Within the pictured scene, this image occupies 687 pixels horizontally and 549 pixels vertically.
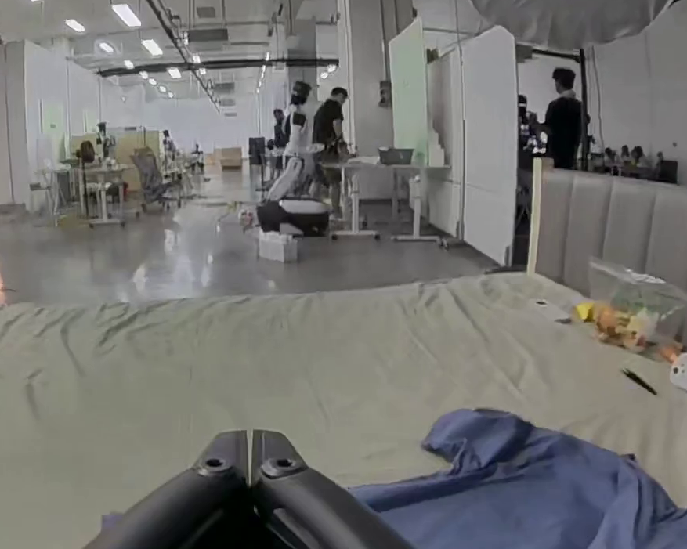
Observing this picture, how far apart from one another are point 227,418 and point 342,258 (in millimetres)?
2933

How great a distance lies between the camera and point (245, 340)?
3.116ft

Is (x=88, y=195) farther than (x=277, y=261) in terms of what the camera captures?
Yes

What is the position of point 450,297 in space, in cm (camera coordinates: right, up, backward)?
(30.5, -6.8, -125.2)

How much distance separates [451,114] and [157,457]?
13.029 ft

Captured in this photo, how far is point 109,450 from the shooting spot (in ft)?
1.78

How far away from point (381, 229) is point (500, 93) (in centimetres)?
200.9

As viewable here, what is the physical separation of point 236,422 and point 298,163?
12.539ft

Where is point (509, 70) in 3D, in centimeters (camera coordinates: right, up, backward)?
(118.7, 134.3, -273.8)

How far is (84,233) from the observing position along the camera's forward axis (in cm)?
445.2

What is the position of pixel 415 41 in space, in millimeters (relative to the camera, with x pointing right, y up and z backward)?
(807, 2293, -4061)

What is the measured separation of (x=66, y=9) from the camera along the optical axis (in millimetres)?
5523

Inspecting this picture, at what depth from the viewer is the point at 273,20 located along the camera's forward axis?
22.625ft

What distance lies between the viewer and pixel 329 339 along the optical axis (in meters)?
0.98

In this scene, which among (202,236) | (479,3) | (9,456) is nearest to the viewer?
(9,456)

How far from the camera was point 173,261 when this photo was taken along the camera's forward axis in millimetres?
3438

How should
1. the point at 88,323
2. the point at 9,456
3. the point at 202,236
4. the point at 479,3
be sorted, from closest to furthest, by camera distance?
the point at 9,456 → the point at 88,323 → the point at 479,3 → the point at 202,236

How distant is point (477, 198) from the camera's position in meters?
3.53

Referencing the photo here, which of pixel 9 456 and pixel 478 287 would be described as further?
pixel 478 287

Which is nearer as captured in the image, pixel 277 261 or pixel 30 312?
pixel 30 312

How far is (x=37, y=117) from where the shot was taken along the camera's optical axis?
17.996ft

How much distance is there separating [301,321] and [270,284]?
1.85 meters

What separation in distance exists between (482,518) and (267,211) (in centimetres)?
395.3
